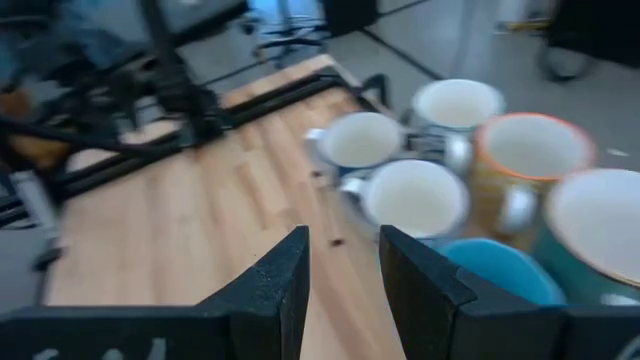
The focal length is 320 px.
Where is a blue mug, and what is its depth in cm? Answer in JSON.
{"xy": [498, 263], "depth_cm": 23.6}
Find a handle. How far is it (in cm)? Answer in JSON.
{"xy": [518, 205], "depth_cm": 26.1}
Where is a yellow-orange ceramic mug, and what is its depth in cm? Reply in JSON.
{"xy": [534, 148], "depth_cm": 28.0}
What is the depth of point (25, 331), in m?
0.035
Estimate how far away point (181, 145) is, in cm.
77.8
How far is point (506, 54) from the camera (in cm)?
229.4
